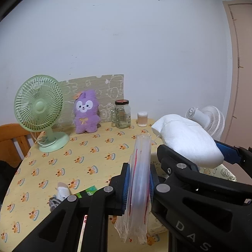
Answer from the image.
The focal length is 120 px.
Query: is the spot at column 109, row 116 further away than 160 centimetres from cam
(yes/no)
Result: no
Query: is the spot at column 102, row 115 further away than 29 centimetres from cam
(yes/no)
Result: yes
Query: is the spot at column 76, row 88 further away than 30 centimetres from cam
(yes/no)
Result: yes
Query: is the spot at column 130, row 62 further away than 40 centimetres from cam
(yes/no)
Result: yes
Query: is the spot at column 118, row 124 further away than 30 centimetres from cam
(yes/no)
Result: yes
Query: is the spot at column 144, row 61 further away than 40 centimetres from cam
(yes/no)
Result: yes
